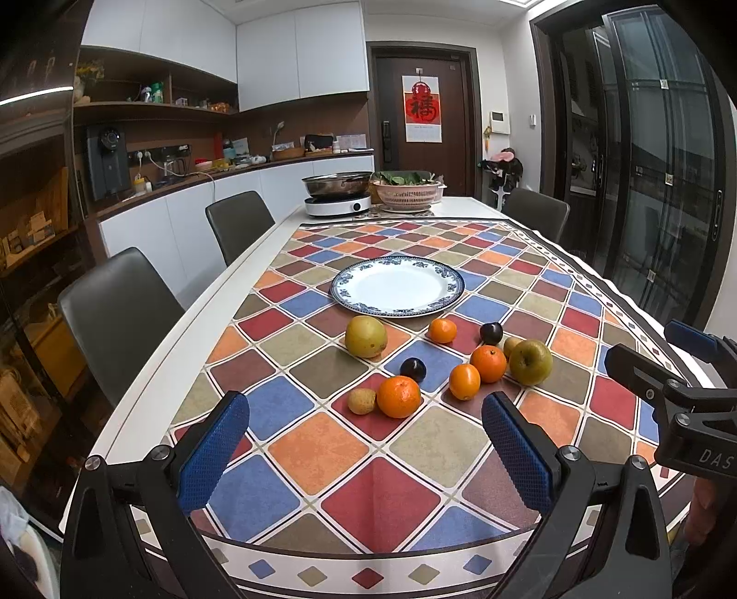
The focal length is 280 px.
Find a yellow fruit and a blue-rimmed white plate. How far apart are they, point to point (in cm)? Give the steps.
Yellow fruit: pixel (364, 333), depth ~ 30.2 cm
Blue-rimmed white plate: pixel (390, 285), depth ~ 47.0 cm
Gap in the image plane ~ 8.0 cm
Depth gap = 47.0 - 30.2 = 16.8 cm
Straight-line distance = sqrt(gap in the image plane**2 + depth gap**2) = sqrt(8.0**2 + 16.8**2) = 18.6 cm
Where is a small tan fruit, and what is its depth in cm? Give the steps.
Position in the image: (362, 400)
Edges: (347, 401), (375, 401)
Size in the image = 375 - 347 = 28 px
Actual size ~ 2.6 cm
Distance = focal length * actual size / size in the image = 280 * 2.6 / 28 = 26.0 cm
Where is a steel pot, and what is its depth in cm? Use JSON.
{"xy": [341, 184], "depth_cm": 88.5}
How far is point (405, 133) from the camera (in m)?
2.138
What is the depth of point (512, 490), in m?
0.170
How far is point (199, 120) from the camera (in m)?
1.439
